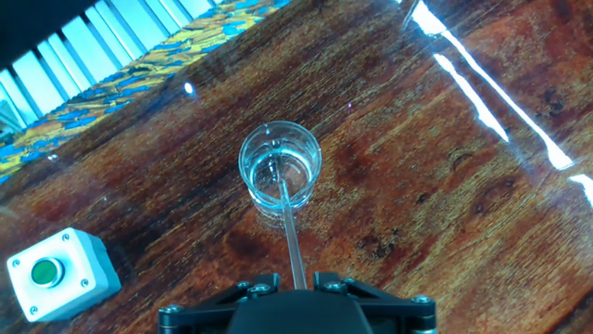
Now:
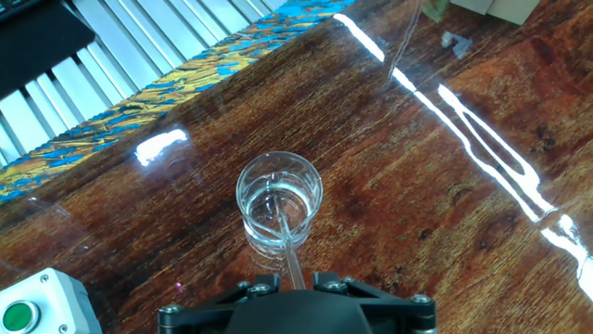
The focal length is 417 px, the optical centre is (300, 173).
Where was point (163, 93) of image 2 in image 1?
[170, 54]
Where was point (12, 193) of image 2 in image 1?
[32, 154]
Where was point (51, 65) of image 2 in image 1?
[61, 24]
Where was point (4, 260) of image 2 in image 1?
[28, 217]
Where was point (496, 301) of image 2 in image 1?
[487, 263]
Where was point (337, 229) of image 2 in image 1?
[338, 192]
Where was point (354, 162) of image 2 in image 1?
[357, 127]
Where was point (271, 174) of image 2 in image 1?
[272, 141]
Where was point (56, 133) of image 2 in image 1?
[69, 95]
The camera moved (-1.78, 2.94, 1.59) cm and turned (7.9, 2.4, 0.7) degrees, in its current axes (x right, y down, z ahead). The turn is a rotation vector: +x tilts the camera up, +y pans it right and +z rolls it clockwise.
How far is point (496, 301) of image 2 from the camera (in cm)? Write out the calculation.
Same point in image 1: (487, 263)
Lens distortion: small
With the camera's turn undone = (487, 263) rotated by (-7.9, -2.4, -0.7) degrees = (475, 321)
Shift in x = 475 - 496 = -21 px
Pixels from centre = 475 - 300 = 175 px
Depth = (focal length * move right - pixels from centre * move ahead) / shift = (417 * (-1.78) - 175 * 1.59) / (-21) = (-742.26 - 278.25) / (-21) = -1020.51 / (-21) = 48.6 cm
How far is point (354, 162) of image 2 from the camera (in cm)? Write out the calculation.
Same point in image 1: (357, 127)
Lens distortion: small
With the camera's turn undone = (357, 127) rotated by (-7.9, -2.4, -0.7) degrees = (339, 184)
Shift in y = 184 - 162 = 22 px
Pixels from centre = 184 - 173 = 11 px
Depth = (focal length * move down - pixels from centre * move ahead) / shift = (417 * 2.94 - 11 * 1.59) / 22 = (1225.98 - 17.49) / 22 = 1208.49 / 22 = 54.9 cm
